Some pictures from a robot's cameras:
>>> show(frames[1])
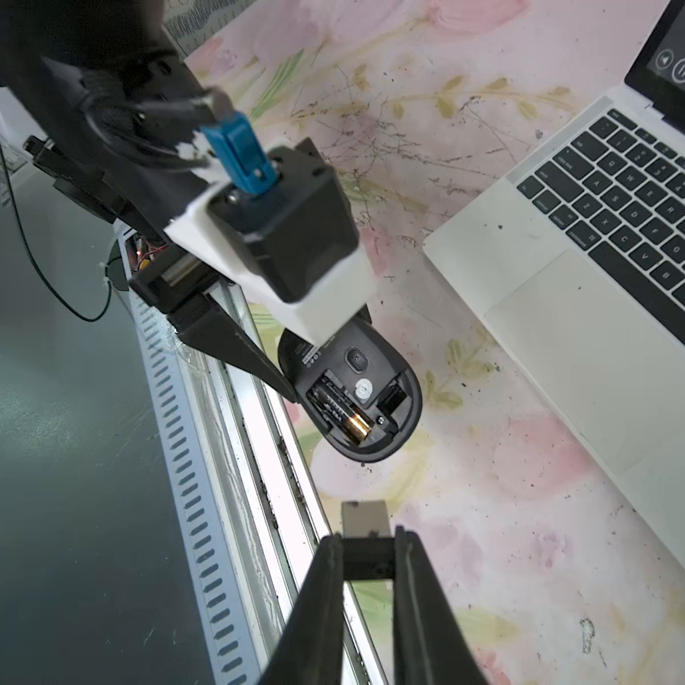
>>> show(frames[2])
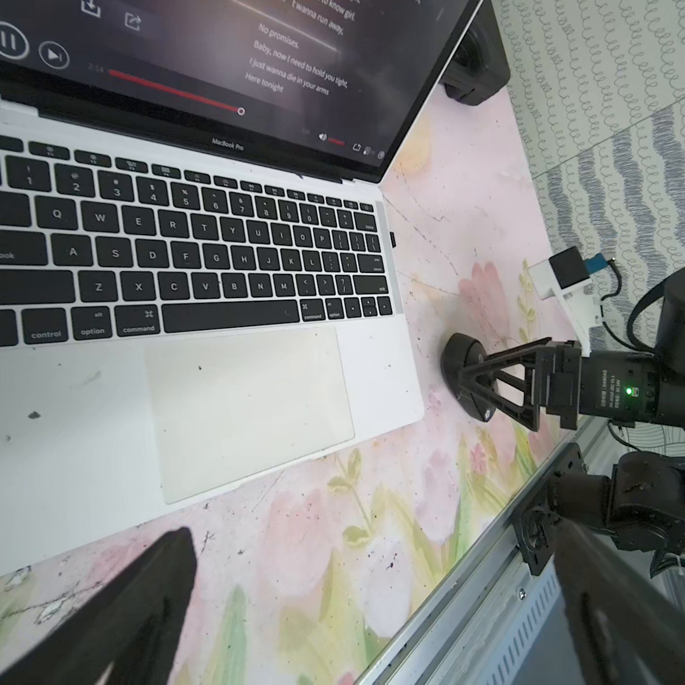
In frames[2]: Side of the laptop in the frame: left.
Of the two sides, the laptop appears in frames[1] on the right.
